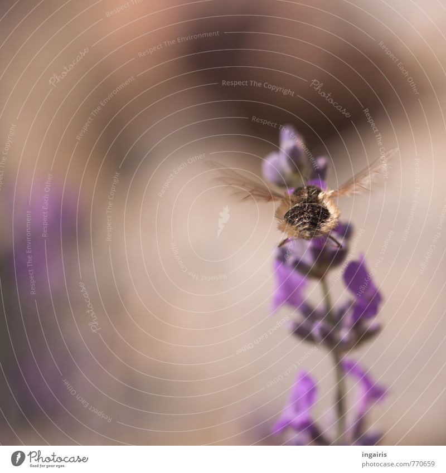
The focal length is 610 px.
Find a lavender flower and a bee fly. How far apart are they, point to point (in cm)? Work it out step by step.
Lavender flower: at (323, 317), depth ≈ 8.8 cm
Bee fly: at (304, 200), depth ≈ 8.8 cm
Difference in the image plane ≈ 1.7 cm
Depth difference = 8.8 − 8.8 = 0.0 cm
Distance = √(difference in the image plane² + depth difference²) = √(1.7² + 0.0²) = 1.7 cm
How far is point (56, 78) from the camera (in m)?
0.110
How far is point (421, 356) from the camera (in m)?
0.103
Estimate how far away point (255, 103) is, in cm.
12.0
